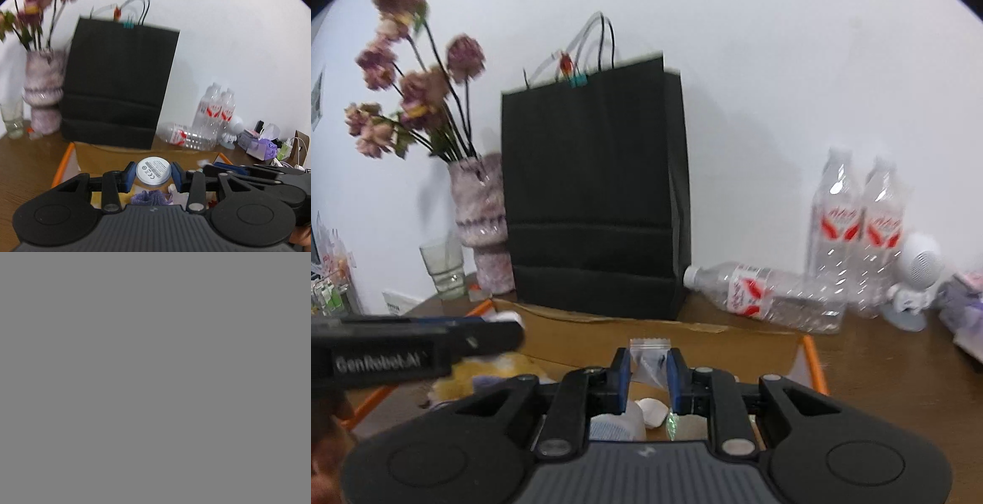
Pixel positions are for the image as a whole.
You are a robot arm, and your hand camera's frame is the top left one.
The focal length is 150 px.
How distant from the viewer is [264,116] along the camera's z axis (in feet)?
2.004

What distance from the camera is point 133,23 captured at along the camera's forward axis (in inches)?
10.84

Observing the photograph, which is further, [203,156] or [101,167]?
[203,156]

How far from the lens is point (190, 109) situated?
519mm

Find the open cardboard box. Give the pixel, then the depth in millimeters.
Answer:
[66, 165], 188 millimeters

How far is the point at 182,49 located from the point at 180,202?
17.13 inches

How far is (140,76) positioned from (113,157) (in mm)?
194

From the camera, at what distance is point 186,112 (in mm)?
522

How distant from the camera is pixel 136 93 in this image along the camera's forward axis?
34.1 cm

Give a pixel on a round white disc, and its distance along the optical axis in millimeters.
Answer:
[153,170], 143 millimeters

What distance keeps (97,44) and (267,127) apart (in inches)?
25.28

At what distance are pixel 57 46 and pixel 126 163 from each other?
416 millimetres

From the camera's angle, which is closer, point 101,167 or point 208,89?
point 101,167

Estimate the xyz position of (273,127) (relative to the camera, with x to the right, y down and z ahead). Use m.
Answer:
(0.500, -0.010, 0.460)

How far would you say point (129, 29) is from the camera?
0.911ft

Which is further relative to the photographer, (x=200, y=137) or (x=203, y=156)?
(x=200, y=137)

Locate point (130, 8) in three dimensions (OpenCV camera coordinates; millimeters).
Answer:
(-73, -371, 323)

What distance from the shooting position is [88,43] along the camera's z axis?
26.7 centimetres

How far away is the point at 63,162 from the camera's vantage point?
0.185 meters

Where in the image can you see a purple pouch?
[149, 197]
